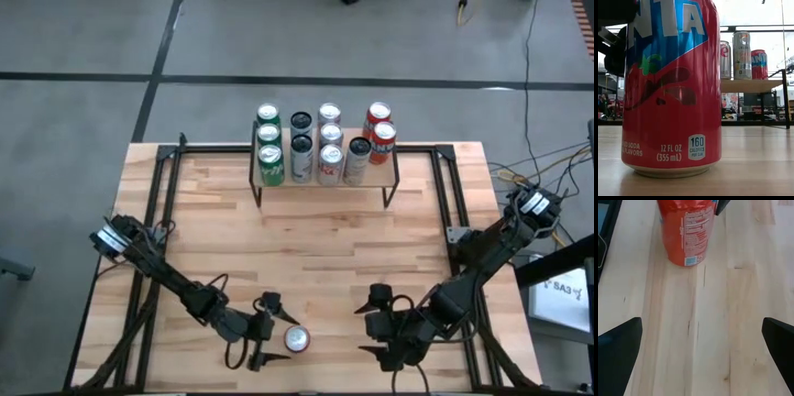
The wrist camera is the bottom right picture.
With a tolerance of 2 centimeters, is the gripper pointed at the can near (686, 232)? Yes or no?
no
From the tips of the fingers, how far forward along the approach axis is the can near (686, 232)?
~111 millimeters
